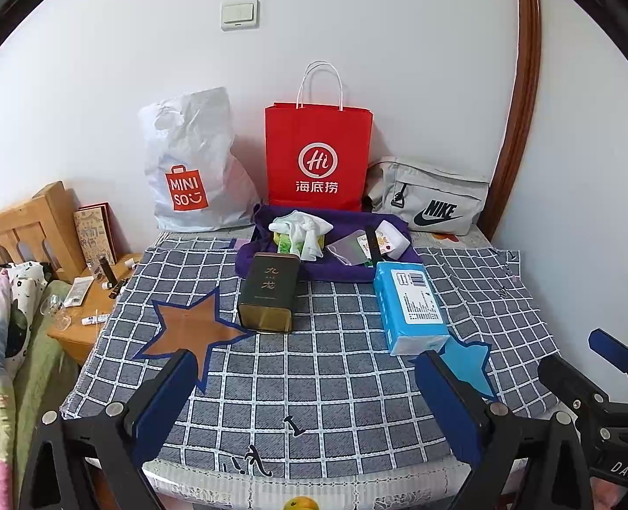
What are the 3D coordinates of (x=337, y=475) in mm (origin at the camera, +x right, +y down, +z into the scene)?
(30, 254, 233)

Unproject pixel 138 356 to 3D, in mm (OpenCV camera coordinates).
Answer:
(-269, 151, 325)

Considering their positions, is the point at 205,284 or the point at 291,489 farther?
the point at 205,284

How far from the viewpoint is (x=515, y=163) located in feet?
2.102

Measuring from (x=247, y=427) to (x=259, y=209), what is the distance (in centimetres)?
43.4

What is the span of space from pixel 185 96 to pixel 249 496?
0.606 metres

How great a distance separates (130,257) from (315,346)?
30.08 inches

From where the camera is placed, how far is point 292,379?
1.102 ft

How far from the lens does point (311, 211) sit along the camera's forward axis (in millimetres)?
638

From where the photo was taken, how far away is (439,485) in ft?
0.711

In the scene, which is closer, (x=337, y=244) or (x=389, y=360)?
(x=389, y=360)

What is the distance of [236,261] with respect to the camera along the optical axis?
0.477m

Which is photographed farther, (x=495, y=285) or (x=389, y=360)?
(x=495, y=285)

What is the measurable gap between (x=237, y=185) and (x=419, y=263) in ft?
1.347

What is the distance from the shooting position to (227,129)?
462 mm

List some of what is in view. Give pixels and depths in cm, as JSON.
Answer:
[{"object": "brown star", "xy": [188, 329], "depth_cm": 38.2}, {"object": "white crumpled cloth", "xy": [303, 231], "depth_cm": 50.5}, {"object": "table", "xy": [311, 478], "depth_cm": 22.9}]

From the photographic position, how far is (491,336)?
40.3 centimetres

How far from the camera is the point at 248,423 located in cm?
28.0
